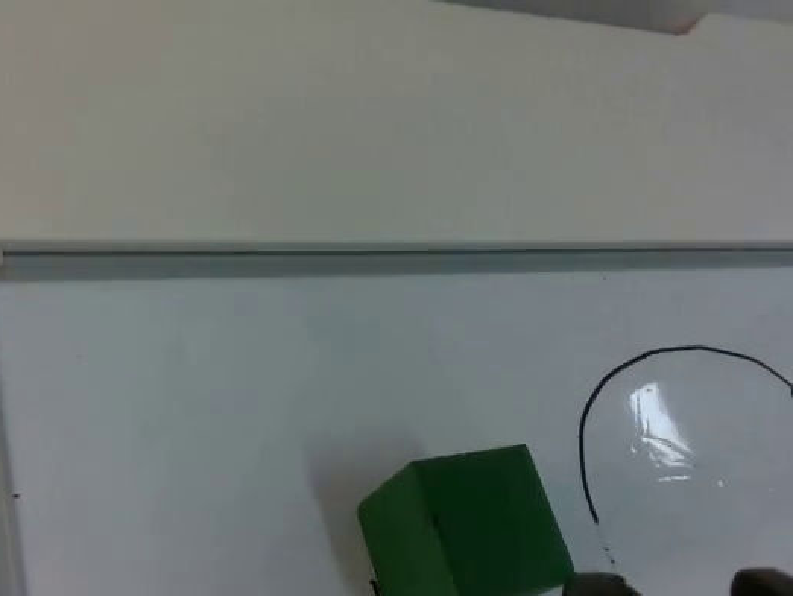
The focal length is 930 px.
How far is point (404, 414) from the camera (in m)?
0.382
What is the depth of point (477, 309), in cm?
42.4
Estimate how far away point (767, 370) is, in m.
0.480
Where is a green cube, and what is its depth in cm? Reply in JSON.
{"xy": [465, 535], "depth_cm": 29.9}
